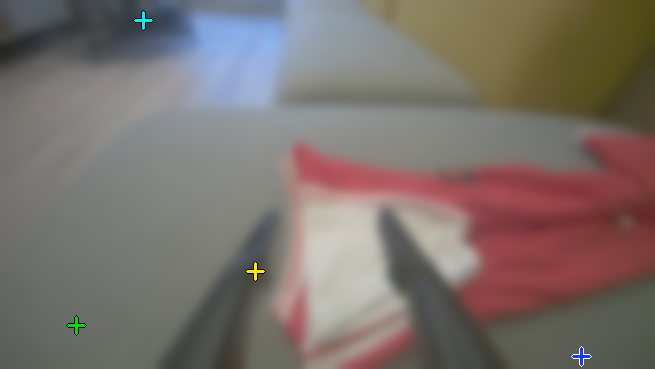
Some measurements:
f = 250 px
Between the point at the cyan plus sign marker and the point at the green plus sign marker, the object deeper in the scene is the point at the cyan plus sign marker.
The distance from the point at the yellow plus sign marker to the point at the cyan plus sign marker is 2.928 meters.
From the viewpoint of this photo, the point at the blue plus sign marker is 0.180 meters away.
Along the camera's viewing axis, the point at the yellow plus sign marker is 0.077 meters out.
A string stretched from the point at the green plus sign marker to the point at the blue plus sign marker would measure 0.376 meters.
